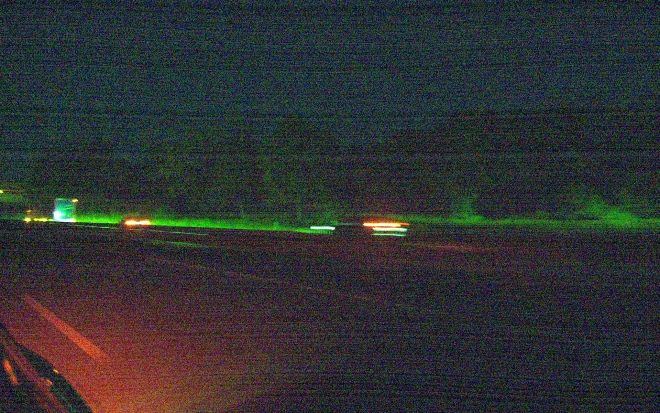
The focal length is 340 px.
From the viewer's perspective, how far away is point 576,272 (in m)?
4.59

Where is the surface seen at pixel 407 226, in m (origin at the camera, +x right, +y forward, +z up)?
(3.73, 15.56, -0.95)

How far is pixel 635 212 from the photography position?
33.7 m

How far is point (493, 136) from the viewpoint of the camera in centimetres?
6814

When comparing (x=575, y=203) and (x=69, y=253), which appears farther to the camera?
(x=575, y=203)

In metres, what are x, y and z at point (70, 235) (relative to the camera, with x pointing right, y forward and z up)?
(-15.93, 21.48, -1.82)

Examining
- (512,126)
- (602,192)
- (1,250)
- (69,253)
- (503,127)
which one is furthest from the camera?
(512,126)

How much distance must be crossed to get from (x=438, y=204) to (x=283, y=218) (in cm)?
2192

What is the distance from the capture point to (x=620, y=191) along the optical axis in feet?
114

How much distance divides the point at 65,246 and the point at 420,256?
15.7 m

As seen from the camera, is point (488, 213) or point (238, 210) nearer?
point (488, 213)

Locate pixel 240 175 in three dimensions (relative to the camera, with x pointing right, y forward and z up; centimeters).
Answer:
(-1210, 4944, 422)

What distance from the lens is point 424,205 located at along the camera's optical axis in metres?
46.1

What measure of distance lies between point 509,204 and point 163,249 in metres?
37.7

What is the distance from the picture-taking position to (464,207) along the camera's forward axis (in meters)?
38.5

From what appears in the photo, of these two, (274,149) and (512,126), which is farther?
(512,126)

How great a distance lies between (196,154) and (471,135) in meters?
45.1

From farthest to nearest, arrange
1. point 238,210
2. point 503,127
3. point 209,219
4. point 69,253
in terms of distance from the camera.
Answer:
point 503,127
point 238,210
point 209,219
point 69,253

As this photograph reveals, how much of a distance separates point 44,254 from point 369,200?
43.6 meters

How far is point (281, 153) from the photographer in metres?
40.8

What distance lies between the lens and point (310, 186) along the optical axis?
43.1 metres

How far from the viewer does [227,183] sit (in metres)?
49.0

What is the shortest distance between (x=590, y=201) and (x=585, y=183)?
5.01 meters
